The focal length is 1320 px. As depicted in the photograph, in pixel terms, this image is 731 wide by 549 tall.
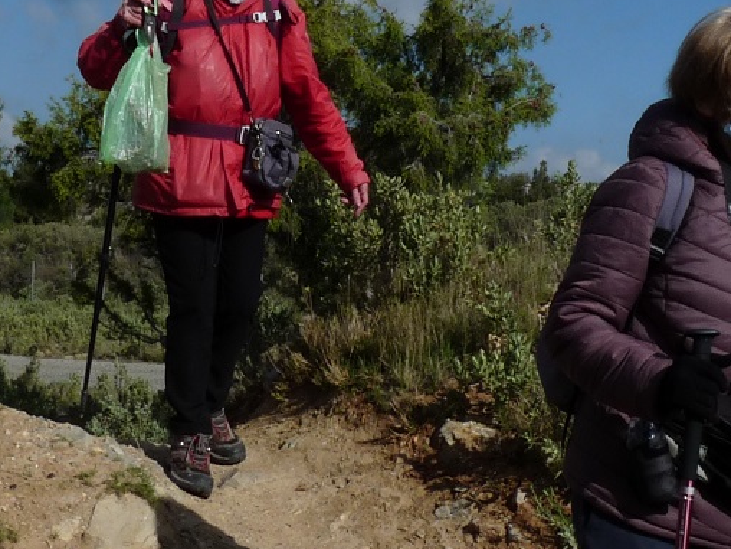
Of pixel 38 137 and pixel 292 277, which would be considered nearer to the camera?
pixel 292 277

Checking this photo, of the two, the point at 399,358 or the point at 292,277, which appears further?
the point at 292,277

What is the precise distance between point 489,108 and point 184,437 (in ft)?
46.1

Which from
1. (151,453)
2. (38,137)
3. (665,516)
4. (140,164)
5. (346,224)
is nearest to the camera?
(665,516)

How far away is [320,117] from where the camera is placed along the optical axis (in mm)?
5092

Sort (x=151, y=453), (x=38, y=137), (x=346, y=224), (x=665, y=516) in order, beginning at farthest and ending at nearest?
(x=38, y=137) → (x=346, y=224) → (x=151, y=453) → (x=665, y=516)

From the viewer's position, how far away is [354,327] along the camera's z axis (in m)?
6.47

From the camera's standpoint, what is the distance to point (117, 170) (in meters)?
5.00

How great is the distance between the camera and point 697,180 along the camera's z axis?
2.68 meters

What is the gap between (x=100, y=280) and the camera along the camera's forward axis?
524cm

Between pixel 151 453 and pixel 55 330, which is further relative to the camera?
pixel 55 330

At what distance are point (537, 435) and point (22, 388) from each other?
366 cm

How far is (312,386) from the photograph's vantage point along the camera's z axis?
21.6 feet

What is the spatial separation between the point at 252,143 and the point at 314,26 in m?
12.9

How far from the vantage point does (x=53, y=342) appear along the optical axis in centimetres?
2009

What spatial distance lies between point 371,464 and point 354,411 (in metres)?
0.49

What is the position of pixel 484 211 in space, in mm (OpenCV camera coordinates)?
(657, -351, 7316)

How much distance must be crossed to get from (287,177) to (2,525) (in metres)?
1.50

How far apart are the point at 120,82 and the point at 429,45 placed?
47.2 feet

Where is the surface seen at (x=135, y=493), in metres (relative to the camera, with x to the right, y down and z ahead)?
(-0.80, 0.78, 4.91)

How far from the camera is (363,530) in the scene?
5.29 m

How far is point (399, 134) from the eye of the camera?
17737 millimetres

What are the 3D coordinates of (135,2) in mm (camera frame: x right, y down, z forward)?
(-780, -938, 4696)
